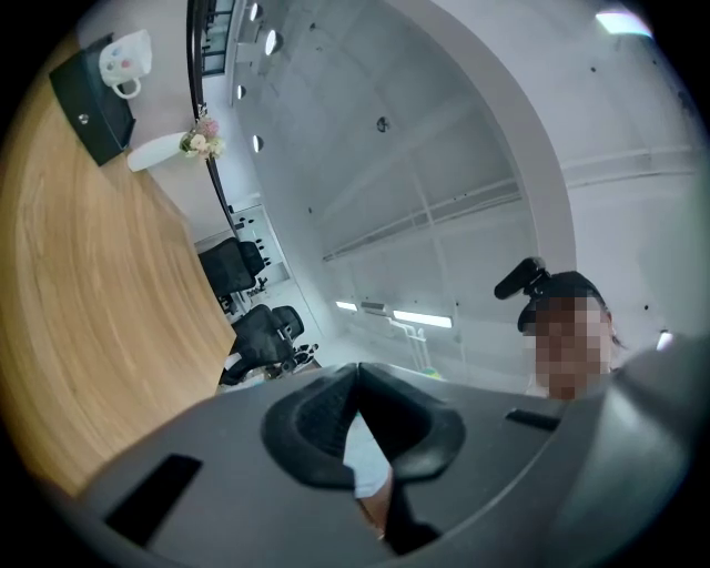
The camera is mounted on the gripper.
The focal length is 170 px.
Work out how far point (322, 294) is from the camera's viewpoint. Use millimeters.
5717 millimeters.
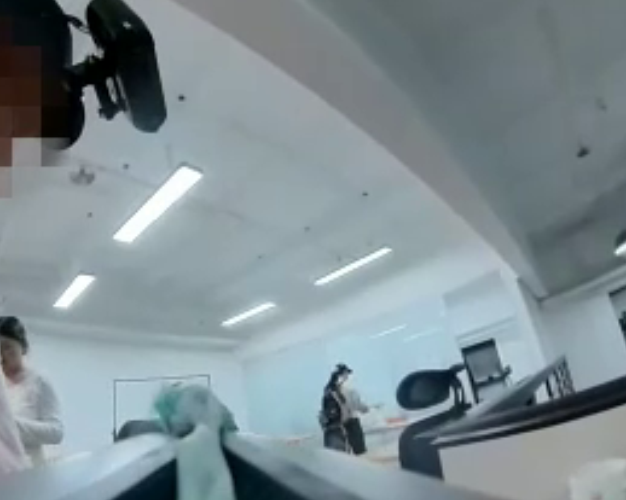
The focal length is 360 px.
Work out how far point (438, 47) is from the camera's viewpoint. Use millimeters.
2955 millimeters.
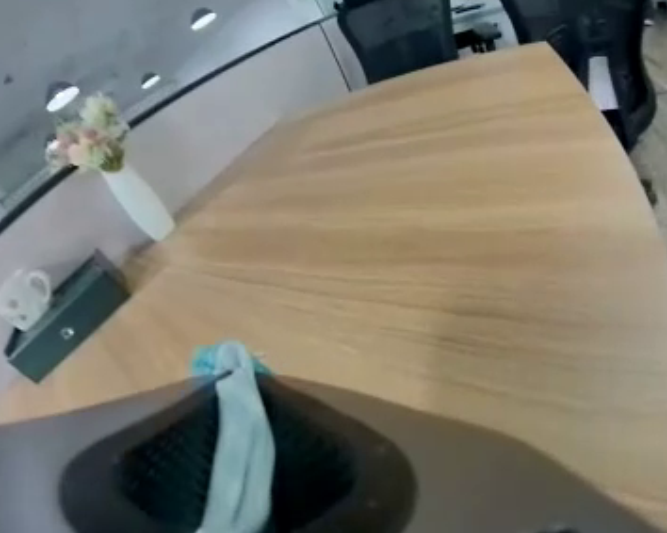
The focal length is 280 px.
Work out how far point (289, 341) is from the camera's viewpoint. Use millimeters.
238 millimeters.
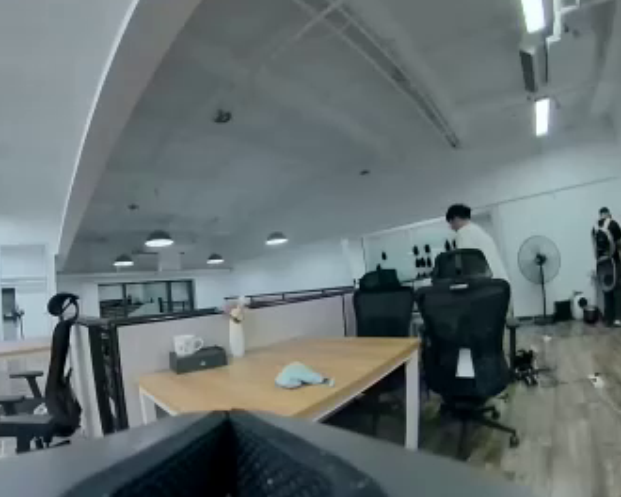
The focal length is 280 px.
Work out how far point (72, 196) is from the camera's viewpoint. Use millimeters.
2067 millimeters.
